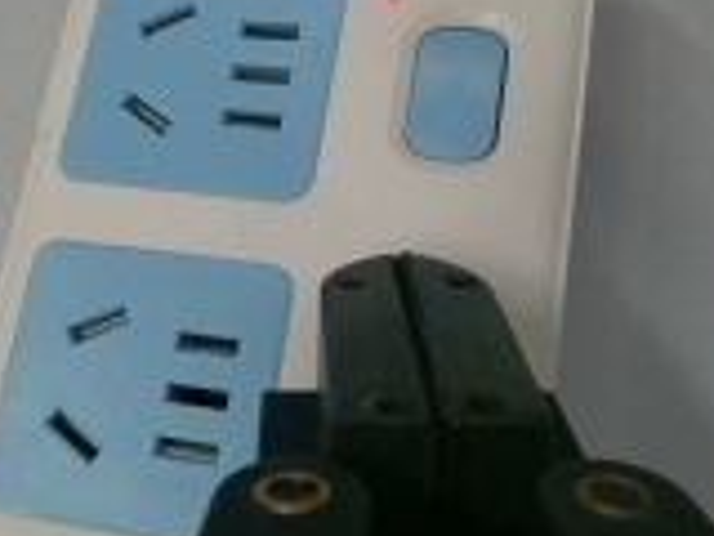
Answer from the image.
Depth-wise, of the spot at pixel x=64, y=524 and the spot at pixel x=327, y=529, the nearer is the spot at pixel x=327, y=529.
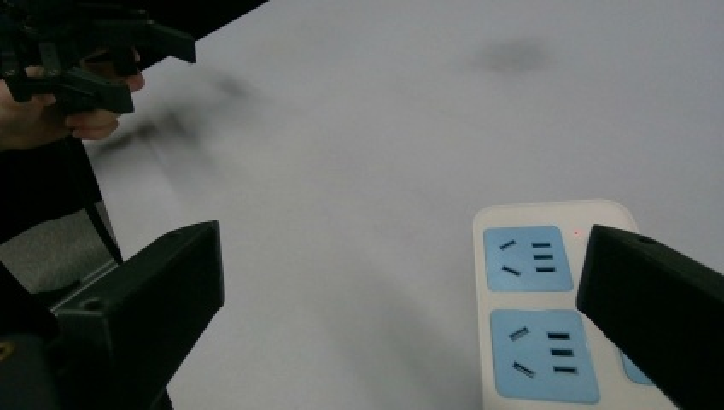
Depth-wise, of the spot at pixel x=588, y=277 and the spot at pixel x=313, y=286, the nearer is the spot at pixel x=588, y=277.
